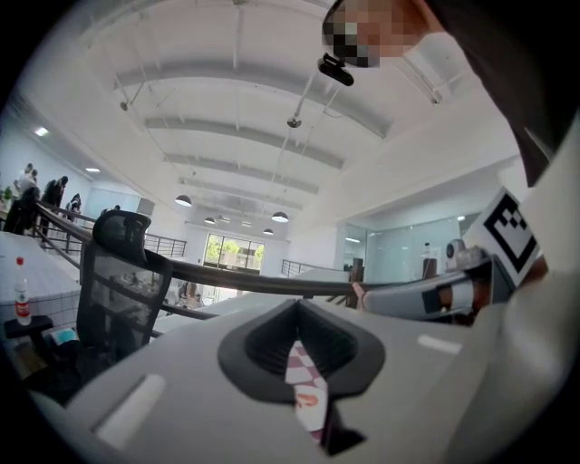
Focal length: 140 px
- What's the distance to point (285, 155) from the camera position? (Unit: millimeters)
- 3308 millimeters
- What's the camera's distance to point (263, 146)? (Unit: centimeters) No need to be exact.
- 309 centimeters
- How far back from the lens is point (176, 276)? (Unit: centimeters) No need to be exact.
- 49 centimeters
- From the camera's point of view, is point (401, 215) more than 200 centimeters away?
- yes
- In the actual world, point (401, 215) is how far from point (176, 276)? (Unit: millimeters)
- 4555 millimeters
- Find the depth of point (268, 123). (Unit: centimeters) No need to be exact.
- 245 centimeters
